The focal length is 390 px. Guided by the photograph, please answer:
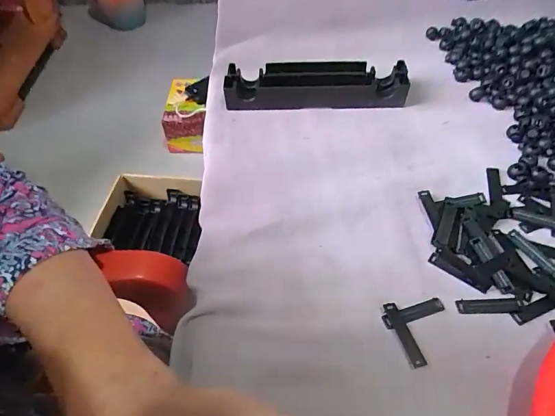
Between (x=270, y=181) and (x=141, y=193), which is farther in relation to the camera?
(x=141, y=193)

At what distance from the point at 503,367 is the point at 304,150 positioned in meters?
0.24

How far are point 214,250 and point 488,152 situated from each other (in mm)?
279

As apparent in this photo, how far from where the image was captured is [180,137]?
1.10 m

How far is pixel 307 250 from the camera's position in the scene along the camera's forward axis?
0.32m

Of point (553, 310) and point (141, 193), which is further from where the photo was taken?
point (141, 193)

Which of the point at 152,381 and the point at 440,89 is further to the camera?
the point at 440,89

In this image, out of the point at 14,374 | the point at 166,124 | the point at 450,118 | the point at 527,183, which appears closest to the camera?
the point at 14,374

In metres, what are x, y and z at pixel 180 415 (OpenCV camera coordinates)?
(-0.048, 0.104, 0.194)

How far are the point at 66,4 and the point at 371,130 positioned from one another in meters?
1.92

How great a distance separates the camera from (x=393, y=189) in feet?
1.16

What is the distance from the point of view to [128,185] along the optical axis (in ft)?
2.76

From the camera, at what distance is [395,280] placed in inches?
11.77

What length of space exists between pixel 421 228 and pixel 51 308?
27.4 centimetres

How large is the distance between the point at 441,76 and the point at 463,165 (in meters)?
0.17

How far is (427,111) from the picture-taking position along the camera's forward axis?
0.43 metres

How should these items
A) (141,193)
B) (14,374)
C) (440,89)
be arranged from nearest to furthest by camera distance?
(14,374) → (440,89) → (141,193)

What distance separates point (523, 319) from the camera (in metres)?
0.28

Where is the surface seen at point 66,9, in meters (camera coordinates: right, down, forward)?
(-0.966, -0.909, 1.783)

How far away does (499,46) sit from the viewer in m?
0.47

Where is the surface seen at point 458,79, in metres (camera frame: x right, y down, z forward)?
(0.219, -0.155, 0.470)

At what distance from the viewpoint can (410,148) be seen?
0.38 m

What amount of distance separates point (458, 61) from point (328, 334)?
39.0cm
